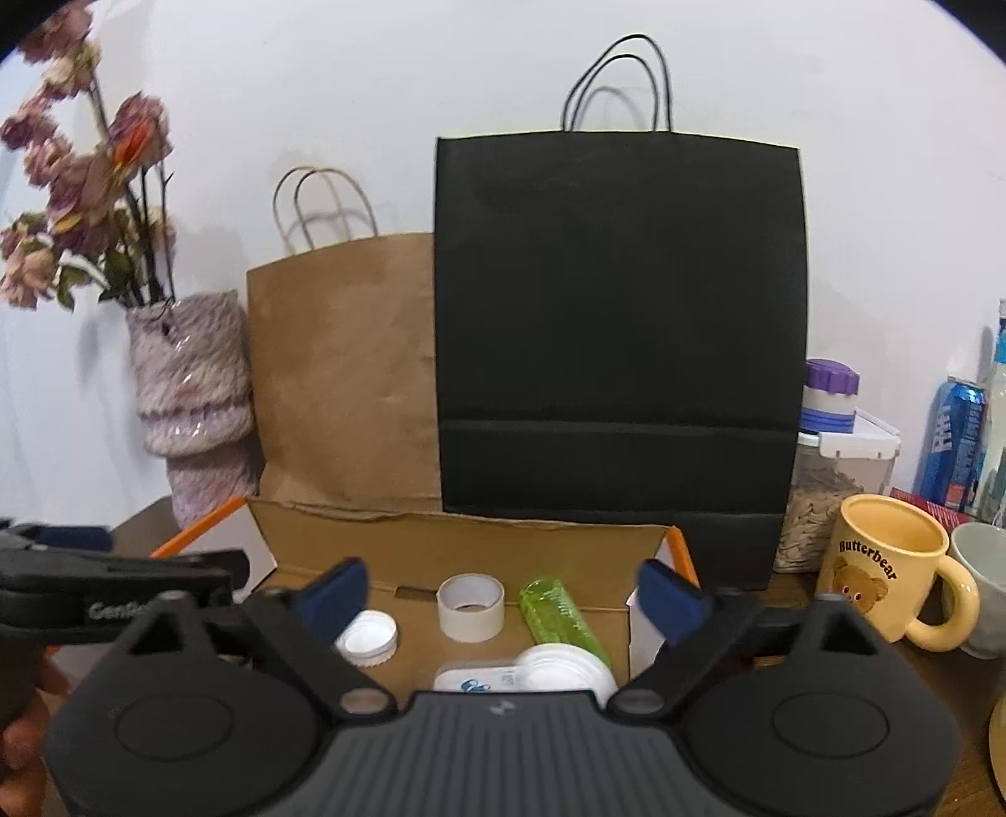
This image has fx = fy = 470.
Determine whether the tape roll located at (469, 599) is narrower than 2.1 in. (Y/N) Y.
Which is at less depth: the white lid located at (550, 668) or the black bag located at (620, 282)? The white lid.
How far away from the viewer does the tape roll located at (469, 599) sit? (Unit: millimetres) 311 mm.
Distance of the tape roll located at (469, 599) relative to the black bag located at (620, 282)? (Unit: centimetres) 23.4 cm.
